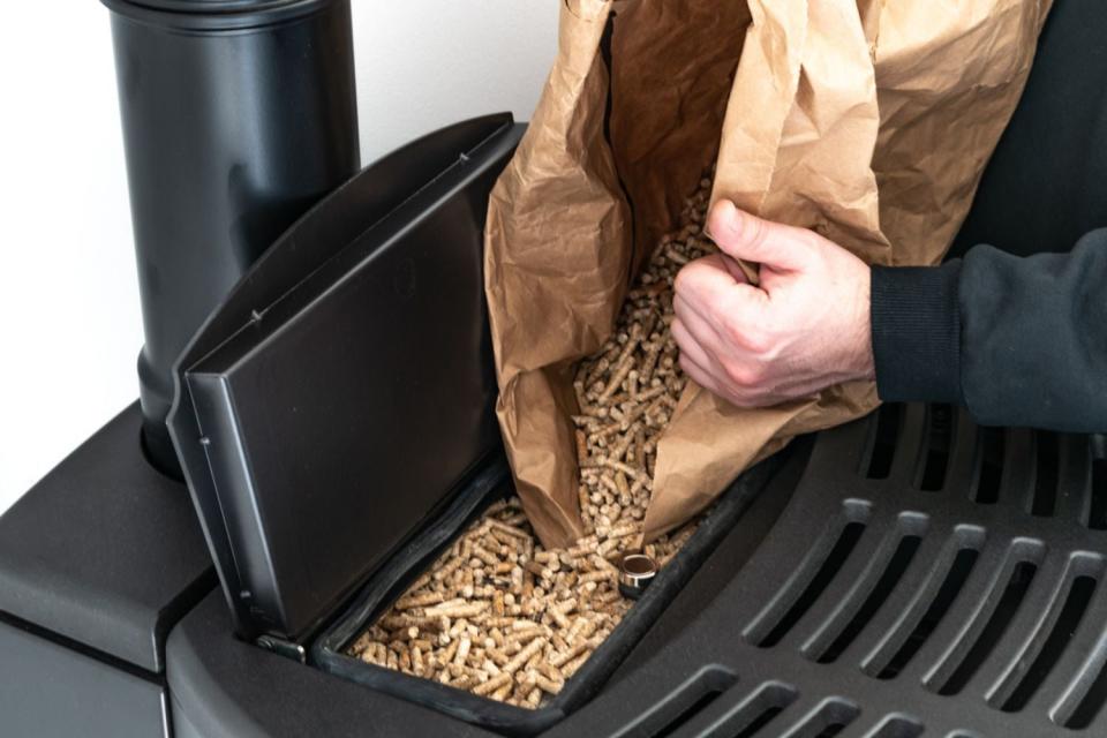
Along the viewing direction, how far away is the dark knit cuff at (x=917, y=332)? I need it in meters. No need to be exact. Just the number.
1.2
Checking: how far is the point at (x=732, y=302) from my camera right now? I need it in meters. No need to be exact. Just the number.
1.2
I'd like to know the distance between the ventilation slot at (x=1053, y=644) and the open black lid at (x=344, y=382). I need it in meters. No need to be exact. Just the number.
0.4
